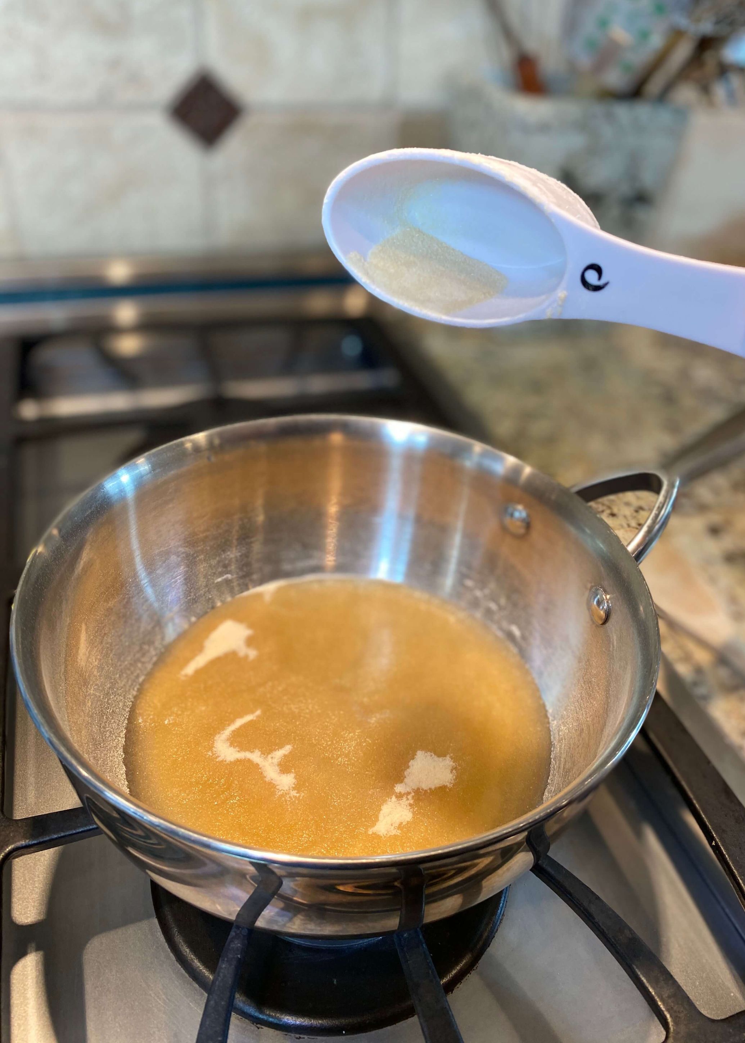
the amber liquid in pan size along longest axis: 13.1 centimetres
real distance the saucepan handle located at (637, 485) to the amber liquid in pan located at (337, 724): 12.2 centimetres
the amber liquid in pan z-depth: 35.1 centimetres
